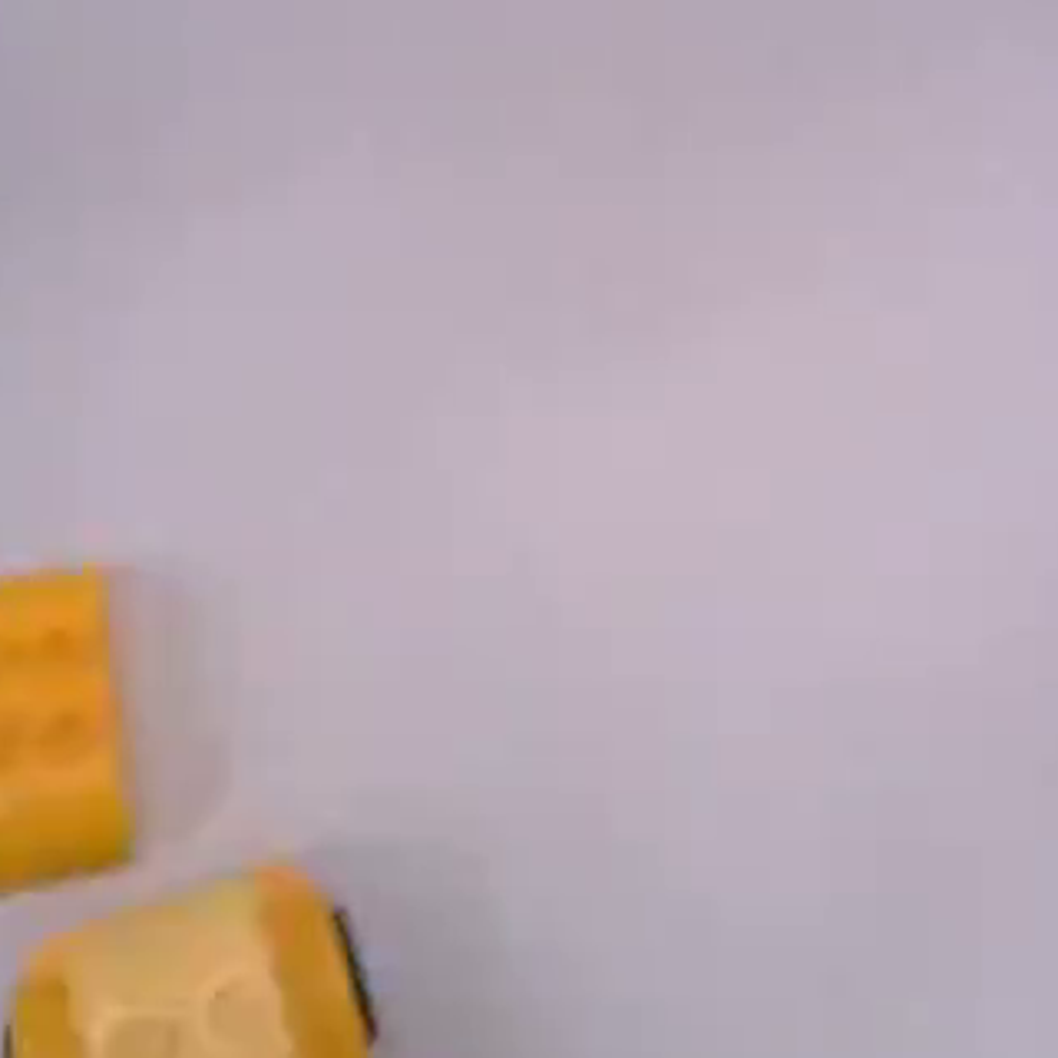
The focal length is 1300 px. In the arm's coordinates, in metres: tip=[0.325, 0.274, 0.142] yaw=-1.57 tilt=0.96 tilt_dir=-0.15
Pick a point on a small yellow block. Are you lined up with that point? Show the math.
Small yellow block: at (34, 732)
Going straight down, the gripper lands at: (387, 1039)
Gap right in the picture ≈ -0.070 m
Gap up in the picture ≈ 0.051 m
Picture right, in the arm's axes = (cos(yaw), sin(yaw)) = (cos(-1.57), sin(-1.57)) = (0.001, -1.000)
Picture up, in the arm's axes = (-sin(yaw), cos(yaw)) = (1.000, 0.001)
Move = gap right × picture right + gap up × picture up = -0.070 × (0.001, -1.000) + 0.051 × (1.000, 0.001) = (0.051, 0.070) m
New position = tip + move = (0.325, 0.274) + (0.051, 0.070) = (0.376, 0.344) m
Distance to move = √(0.051² + 0.070²) = 0.087 m
Lined up (within 0.02 m)? 0.087 ≥ 0.02, so no
